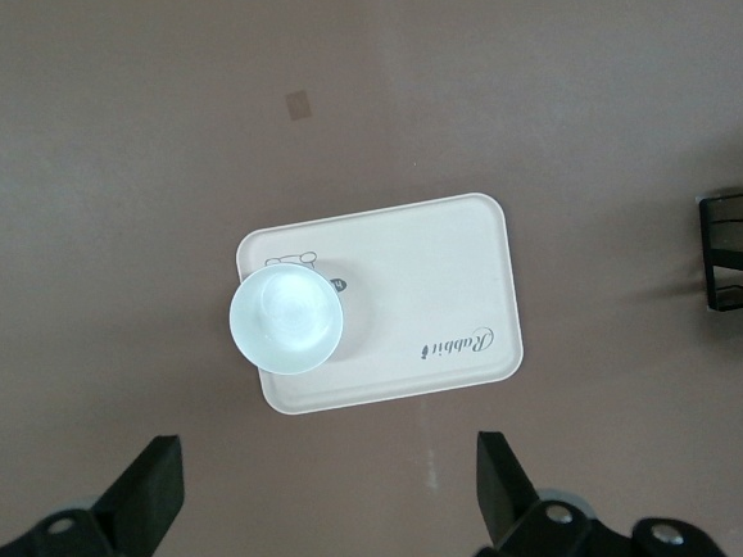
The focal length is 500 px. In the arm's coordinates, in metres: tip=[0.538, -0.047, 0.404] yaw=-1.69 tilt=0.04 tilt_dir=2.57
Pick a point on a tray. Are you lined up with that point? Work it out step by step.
Tray: pixel (449, 263)
Going straight down, the gripper lands at: (361, 263)
Offset right in the image ≈ 0.101 m
Offset up in the image ≈ -0.002 m
Image right, in the arm's axes = (cos(yaw), sin(yaw)) = (cos(-1.69), sin(-1.69)) = (-0.119, -0.993)
Image up, in the arm's axes = (-sin(yaw), cos(yaw)) = (0.993, -0.119)
Move = offset right * image right + offset up * image up = 0.101 * (-0.119, -0.993) + (-0.002) * (0.993, -0.119) = (-0.014, -0.100) m
Goal = tip + move = (0.538, -0.047) + (-0.014, -0.100) = (0.524, -0.147) m
Length of the move = sqrt((-0.014)^2 + (-0.100)^2) = 0.101 m
Lined up (within 0.02 m)? 0.101 >= 0.02, so no
